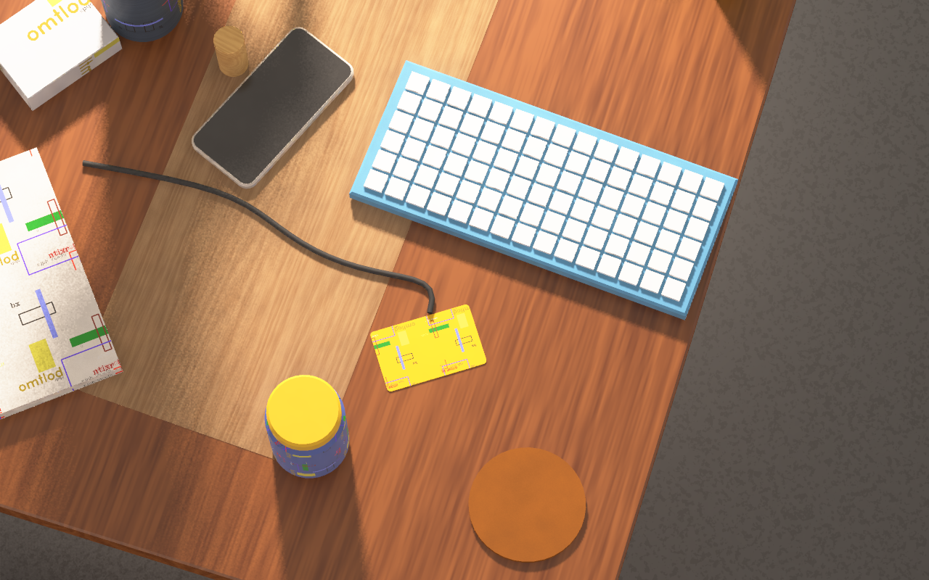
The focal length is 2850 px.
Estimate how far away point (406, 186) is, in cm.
239.3
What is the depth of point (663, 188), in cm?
239.2
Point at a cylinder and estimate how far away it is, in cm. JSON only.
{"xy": [231, 51], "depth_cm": 239.4}
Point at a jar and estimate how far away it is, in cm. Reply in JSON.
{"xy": [307, 426], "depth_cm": 224.6}
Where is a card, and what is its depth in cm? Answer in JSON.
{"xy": [428, 348], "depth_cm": 236.7}
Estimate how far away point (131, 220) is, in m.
2.404
